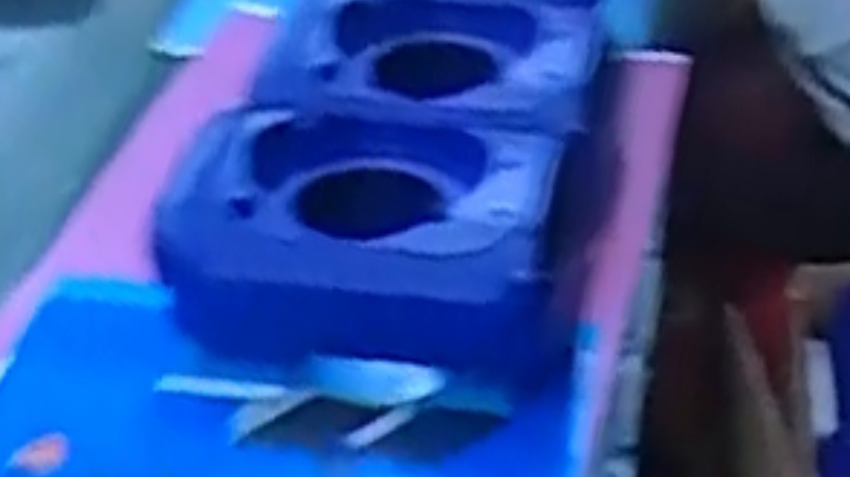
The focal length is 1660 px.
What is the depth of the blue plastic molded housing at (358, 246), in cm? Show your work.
Edges: (151, 230), (555, 259)
Actual span ≈ 24.0 cm
Span in pixels = √((555 - 151)² + (259 - 230)²) = 405 px
Depth = focal length · actual span / span in pixels = 1660 · 24.0 / 405 = 98.4 cm
